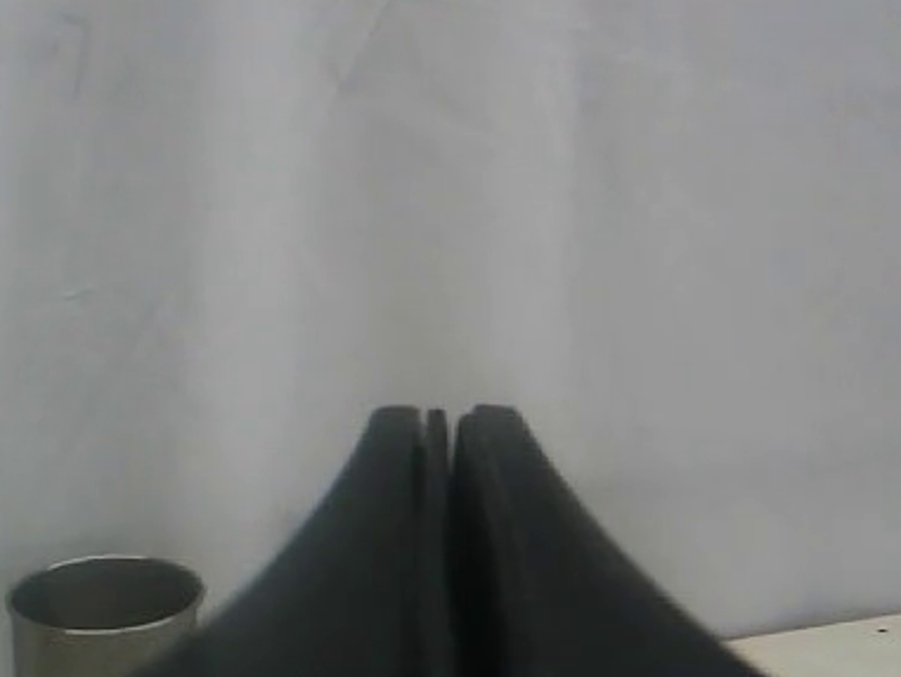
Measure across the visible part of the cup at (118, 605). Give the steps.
Physical span: about 9.0 cm
Endpoints: (15, 660), (188, 568)
Apparent span = sqrt((188 - 15)^2 + (660 - 568)^2) = 196 px
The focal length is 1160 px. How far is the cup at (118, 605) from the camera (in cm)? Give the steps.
Depth = focal length * physical span / apparent span = 1160 * 9.0 / 196 = 53.3 cm
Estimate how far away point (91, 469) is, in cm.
67.3
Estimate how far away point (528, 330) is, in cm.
77.3
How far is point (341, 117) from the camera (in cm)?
70.2
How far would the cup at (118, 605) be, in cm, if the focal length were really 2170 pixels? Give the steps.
Depth = focal length * physical span / apparent span = 2170 * 9.0 / 196 = 99.6 cm
